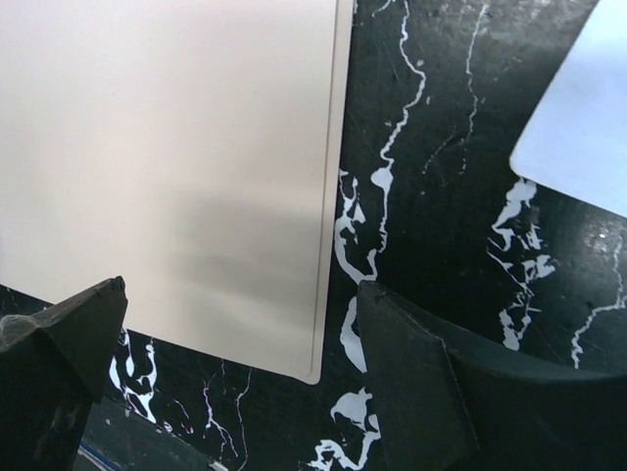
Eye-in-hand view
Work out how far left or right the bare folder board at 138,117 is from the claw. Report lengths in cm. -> 4.5 cm left.
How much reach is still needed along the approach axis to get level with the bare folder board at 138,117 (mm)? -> Approximately 81 mm.
